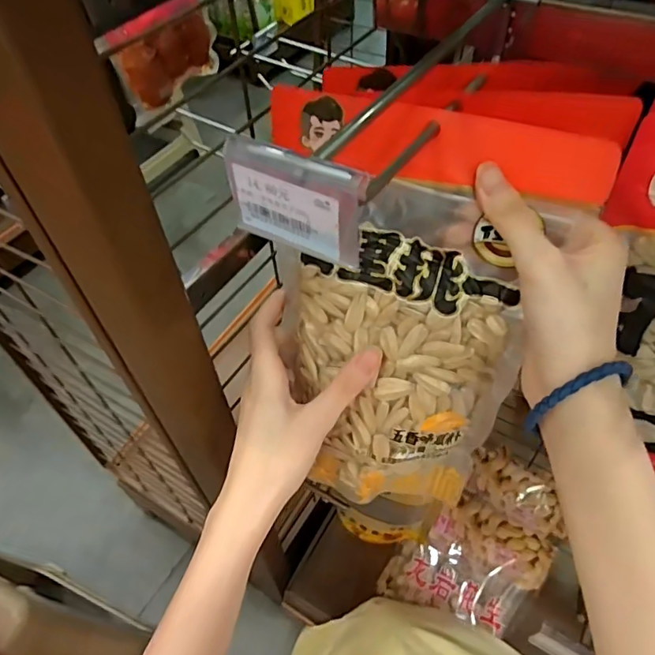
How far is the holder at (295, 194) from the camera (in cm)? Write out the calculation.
Edges: (225, 166), (362, 209)
Actual span ≈ 4.7 cm
Apparent span = sqrt((362 - 225)^2 + (209 - 166)^2) = 144 px
Focal length ≈ 520 px
Depth = focal length * actual span / apparent span = 520 * 4.7 / 144 = 17.0 cm
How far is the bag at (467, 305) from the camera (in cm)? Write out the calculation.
Edges: (446, 109), (446, 507)
Actual span ≈ 23.9 cm
Apparent span = 507 - 109 = 398 px
Depth = focal length * actual span / apparent span = 520 * 23.9 / 398 = 31.2 cm
